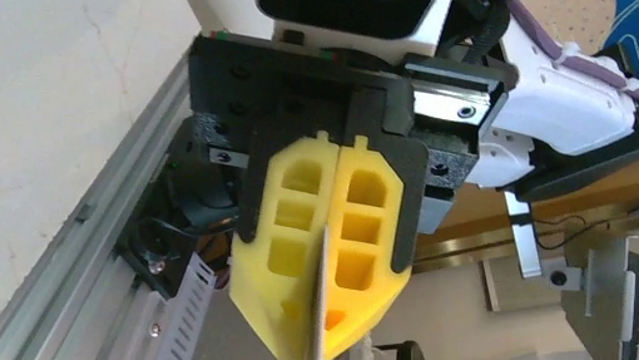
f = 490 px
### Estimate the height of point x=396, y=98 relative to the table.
9.3 in.

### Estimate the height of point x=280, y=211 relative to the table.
7.9 in.

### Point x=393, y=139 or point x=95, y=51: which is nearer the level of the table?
Point x=95, y=51.

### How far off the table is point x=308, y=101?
8.4 in.

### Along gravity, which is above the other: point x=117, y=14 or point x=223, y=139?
Point x=223, y=139.

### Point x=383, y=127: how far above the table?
9.1 in.

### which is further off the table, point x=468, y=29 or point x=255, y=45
Point x=468, y=29.

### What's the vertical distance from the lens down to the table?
10.0 in.

